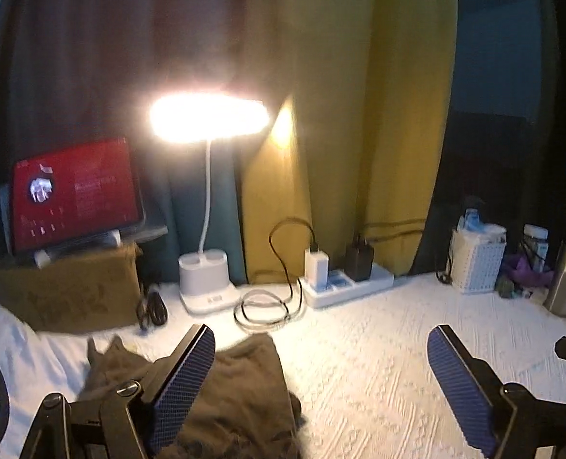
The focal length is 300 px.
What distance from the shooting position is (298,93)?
39.8cm

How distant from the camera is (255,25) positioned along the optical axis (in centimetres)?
36.2

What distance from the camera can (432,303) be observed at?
49.4 centimetres

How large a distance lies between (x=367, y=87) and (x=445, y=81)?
0.138m

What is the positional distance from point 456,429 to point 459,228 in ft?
1.270

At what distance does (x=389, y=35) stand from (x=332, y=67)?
12.0 centimetres

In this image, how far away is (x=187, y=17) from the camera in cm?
34.2

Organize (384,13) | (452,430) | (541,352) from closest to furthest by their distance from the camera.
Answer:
(452,430)
(541,352)
(384,13)

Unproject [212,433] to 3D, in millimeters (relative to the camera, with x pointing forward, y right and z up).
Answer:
(232, -75, -194)

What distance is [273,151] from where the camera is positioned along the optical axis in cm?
44.8

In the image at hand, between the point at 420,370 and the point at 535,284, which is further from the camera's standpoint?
the point at 535,284

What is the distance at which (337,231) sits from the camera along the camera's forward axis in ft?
1.822

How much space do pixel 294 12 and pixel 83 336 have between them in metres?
0.575

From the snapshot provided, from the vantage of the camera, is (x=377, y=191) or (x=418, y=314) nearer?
(x=418, y=314)

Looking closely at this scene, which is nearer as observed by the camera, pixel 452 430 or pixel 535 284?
pixel 452 430

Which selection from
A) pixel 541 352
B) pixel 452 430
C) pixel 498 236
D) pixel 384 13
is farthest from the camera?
pixel 498 236

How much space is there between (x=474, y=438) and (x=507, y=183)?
3.095 feet

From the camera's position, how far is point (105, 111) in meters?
0.411

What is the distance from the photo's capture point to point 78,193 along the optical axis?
38.6 centimetres

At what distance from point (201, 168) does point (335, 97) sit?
0.244 metres

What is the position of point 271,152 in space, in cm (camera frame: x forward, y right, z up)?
(45.0, -1.9, 11.9)

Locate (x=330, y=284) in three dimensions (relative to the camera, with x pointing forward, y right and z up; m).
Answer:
(0.527, 0.086, -0.099)

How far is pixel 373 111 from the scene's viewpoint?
0.471 meters
